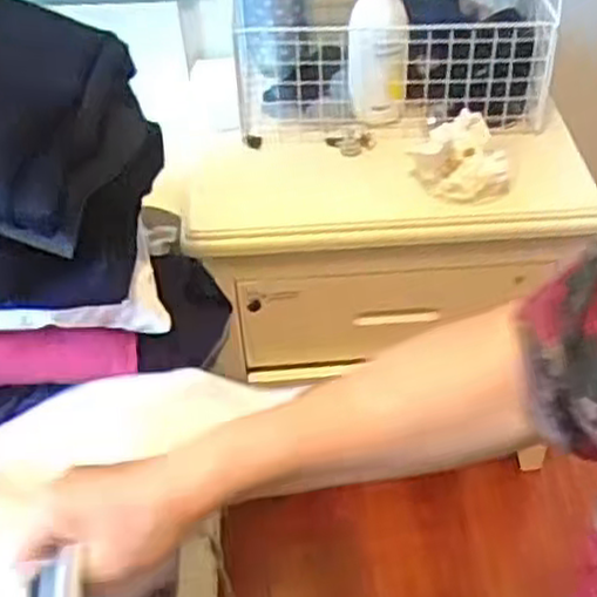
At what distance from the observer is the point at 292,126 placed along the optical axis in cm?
106.4

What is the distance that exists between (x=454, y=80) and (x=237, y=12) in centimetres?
32.4

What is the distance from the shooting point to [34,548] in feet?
1.570

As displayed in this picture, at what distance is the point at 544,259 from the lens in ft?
3.423

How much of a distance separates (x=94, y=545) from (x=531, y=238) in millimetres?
703

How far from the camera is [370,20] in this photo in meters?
0.999

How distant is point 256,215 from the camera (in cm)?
107.0

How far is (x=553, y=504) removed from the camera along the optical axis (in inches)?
43.97

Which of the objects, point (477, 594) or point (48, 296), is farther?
point (477, 594)

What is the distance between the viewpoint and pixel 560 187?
1.144m

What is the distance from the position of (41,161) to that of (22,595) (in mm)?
340

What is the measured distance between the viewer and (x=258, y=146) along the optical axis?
3.518 feet

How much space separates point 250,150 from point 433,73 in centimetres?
24.2

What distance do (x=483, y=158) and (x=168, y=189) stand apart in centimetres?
36.4

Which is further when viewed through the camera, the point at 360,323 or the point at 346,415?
the point at 360,323

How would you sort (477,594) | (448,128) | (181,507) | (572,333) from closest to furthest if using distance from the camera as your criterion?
(572,333) → (181,507) → (448,128) → (477,594)

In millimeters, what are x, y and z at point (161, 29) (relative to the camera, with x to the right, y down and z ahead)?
(-189, -373, 1228)

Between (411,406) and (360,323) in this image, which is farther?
(360,323)

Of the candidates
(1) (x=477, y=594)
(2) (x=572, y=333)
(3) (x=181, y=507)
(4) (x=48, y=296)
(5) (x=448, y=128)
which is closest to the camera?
(2) (x=572, y=333)

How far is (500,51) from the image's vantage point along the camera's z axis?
101.2cm

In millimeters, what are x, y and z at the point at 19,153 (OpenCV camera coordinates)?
(-210, -110, 677)

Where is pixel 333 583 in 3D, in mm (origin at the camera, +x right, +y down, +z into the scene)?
(46, 369, 1115)

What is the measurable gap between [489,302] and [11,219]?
653 mm
